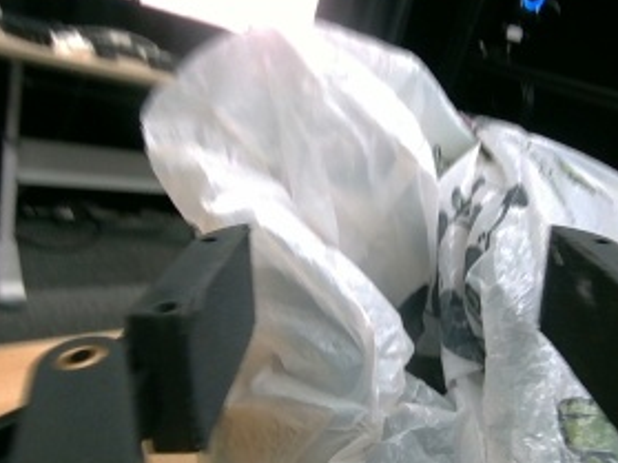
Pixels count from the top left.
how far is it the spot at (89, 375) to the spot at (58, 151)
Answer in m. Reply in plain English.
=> Close to 1.85 m.
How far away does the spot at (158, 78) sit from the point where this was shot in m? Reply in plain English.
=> Its depth is about 1.40 m.
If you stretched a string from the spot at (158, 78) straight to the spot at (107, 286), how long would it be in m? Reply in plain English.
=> About 0.72 m apart.
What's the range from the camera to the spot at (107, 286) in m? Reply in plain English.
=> It's roughly 1.67 m from the lens.
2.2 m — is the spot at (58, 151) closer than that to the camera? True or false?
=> true
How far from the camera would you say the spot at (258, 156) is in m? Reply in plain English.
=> 0.14 m from the camera.
